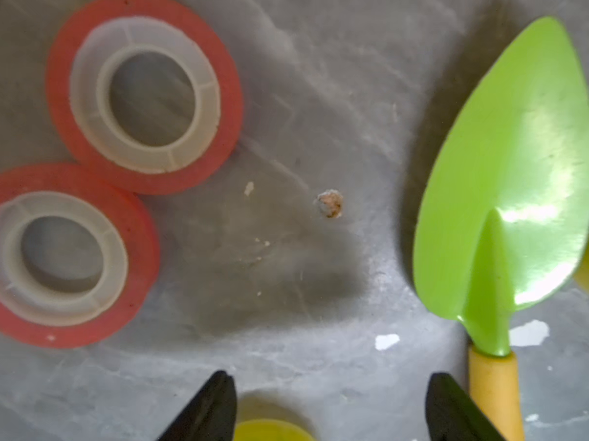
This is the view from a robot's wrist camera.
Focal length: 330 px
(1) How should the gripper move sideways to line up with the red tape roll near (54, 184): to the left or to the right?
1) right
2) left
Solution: 2)
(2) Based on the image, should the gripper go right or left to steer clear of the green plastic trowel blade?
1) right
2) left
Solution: 2)
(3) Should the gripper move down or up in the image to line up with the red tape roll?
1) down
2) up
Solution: 2)
